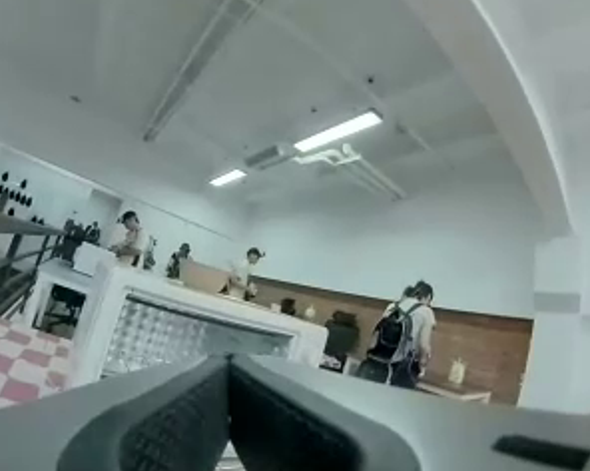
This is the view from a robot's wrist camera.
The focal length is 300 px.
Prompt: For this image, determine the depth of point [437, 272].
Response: approximately 3.43 metres

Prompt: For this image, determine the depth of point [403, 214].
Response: approximately 4.00 metres

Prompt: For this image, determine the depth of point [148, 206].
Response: approximately 5.47 metres

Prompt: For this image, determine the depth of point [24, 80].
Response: approximately 3.76 metres

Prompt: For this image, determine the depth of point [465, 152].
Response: approximately 3.48 metres

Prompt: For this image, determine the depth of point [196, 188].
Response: approximately 5.97 metres

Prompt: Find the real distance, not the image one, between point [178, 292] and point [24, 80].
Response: approximately 6.58 metres

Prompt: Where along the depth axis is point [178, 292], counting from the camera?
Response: approximately 0.41 metres

